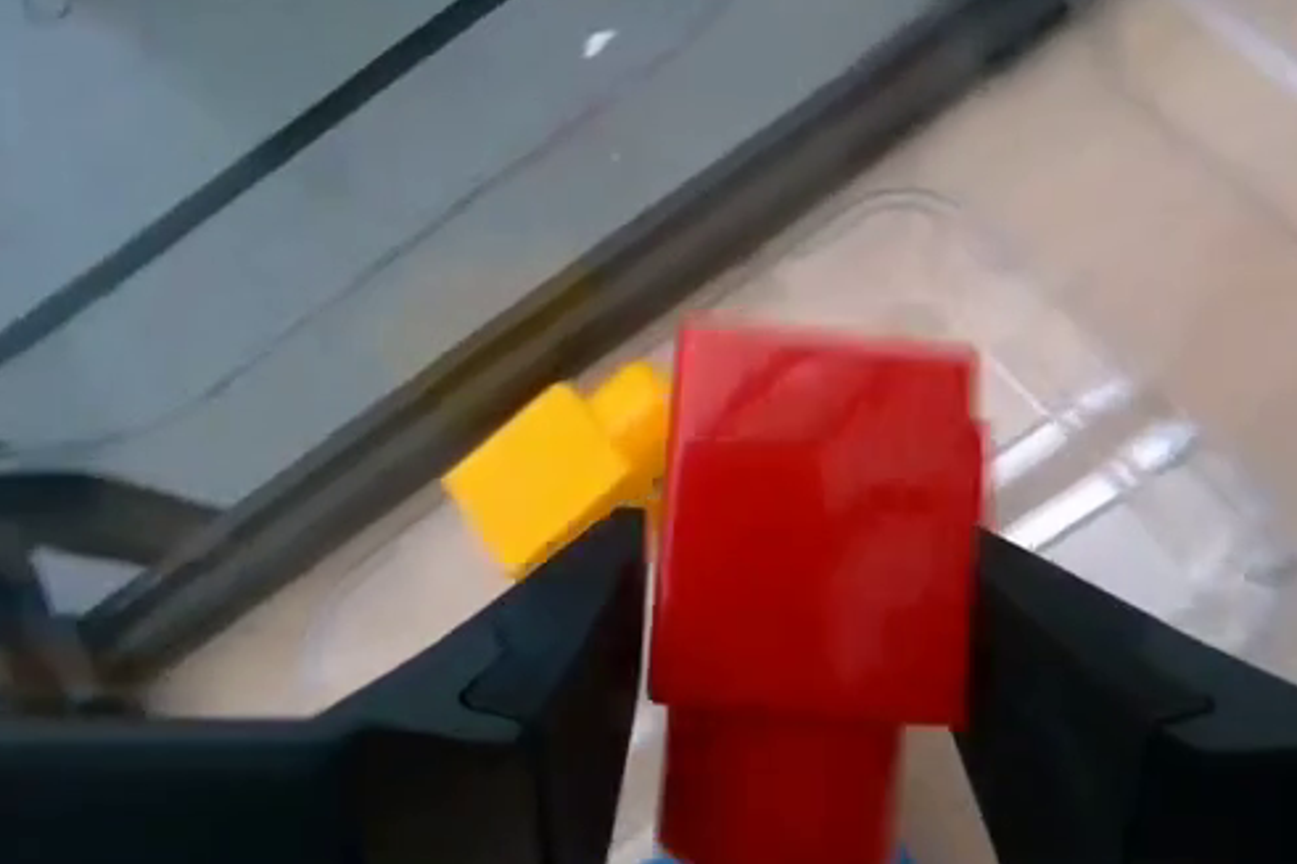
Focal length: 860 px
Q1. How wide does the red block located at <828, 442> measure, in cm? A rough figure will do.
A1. About 3 cm.

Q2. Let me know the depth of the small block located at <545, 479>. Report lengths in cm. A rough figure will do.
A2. The depth is 20 cm.

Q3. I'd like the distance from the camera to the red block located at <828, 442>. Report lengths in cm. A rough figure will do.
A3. Its depth is about 8 cm.

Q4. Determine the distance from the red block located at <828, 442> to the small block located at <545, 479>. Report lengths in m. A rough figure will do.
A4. ~0.13 m

